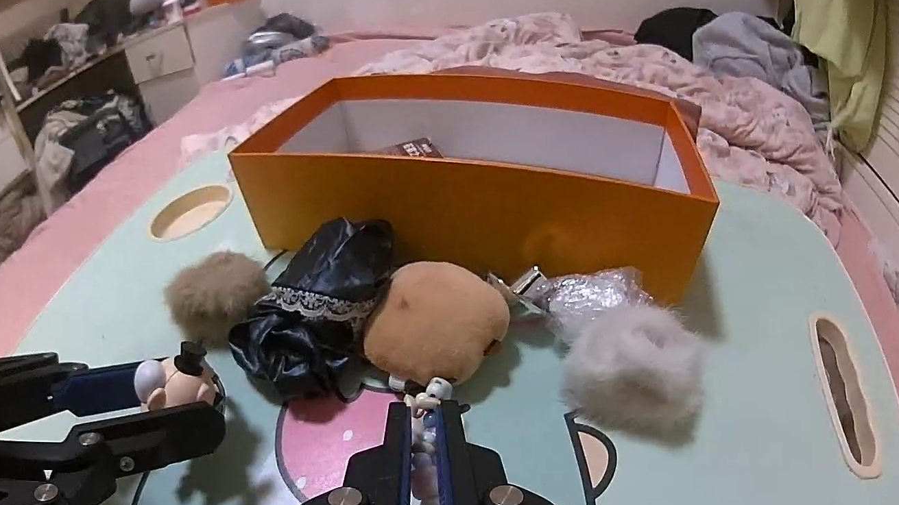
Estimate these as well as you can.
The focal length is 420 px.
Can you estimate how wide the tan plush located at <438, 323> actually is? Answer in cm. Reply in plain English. The tan plush located at <438, 323> is roughly 4.4 centimetres across.
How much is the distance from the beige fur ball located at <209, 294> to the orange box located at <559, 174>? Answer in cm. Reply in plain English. Going straight from the beige fur ball located at <209, 294> to the orange box located at <559, 174> covers 15.8 centimetres.
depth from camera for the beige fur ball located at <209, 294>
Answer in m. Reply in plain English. Relative to the camera, the beige fur ball located at <209, 294> sits at a depth of 0.177 metres.
